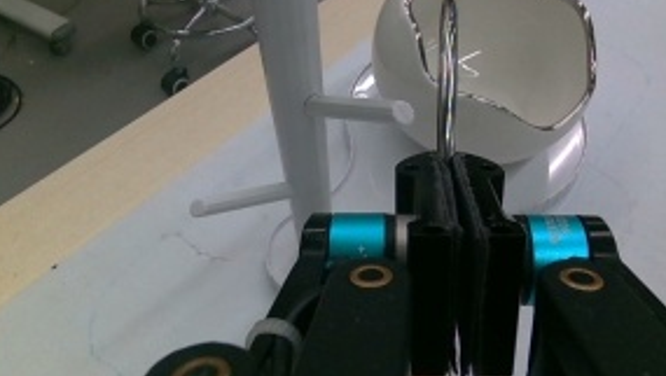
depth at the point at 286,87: 17.6 cm
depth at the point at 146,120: 38.7 cm
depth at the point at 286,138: 19.8 cm
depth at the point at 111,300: 29.1 cm
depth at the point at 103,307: 28.9 cm
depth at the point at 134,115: 125.3 cm
